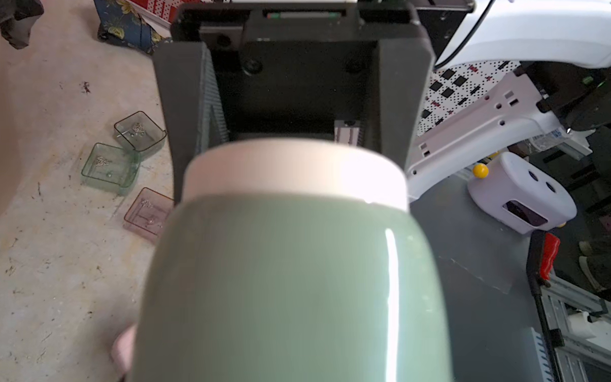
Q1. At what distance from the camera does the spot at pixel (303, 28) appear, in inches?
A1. 4.8 inches.

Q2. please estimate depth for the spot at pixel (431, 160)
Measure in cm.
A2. 44.9 centimeters.

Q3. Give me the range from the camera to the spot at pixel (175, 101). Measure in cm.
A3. 11.1 centimeters.

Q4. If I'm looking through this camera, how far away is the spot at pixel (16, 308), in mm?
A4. 350 millimeters.

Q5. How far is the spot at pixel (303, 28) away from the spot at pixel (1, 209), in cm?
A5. 42.7 centimeters.

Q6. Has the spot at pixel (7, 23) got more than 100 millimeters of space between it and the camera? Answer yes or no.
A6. Yes.

